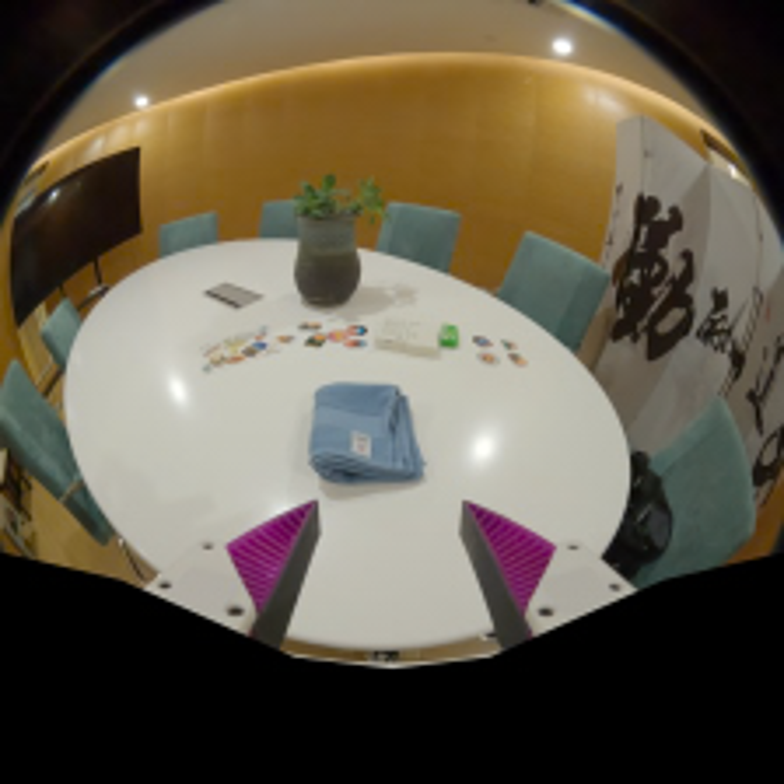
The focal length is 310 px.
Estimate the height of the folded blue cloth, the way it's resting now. 6.2 cm
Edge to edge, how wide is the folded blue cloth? 16.0 cm
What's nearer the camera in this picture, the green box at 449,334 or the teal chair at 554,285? the green box
